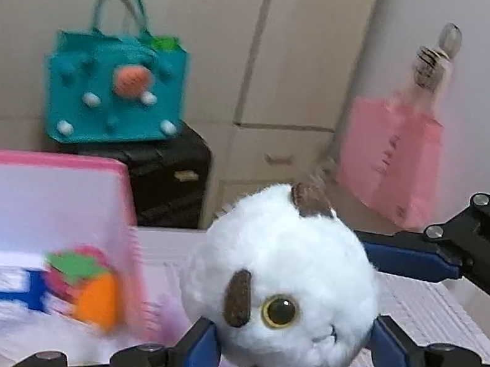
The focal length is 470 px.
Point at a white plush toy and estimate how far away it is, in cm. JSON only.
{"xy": [285, 281], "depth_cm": 14.2}
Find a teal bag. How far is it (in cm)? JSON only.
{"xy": [112, 88], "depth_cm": 85.5}
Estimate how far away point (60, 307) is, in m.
0.353
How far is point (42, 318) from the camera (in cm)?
26.4
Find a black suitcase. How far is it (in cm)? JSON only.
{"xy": [167, 172], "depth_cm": 98.8}
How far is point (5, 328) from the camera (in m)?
0.259
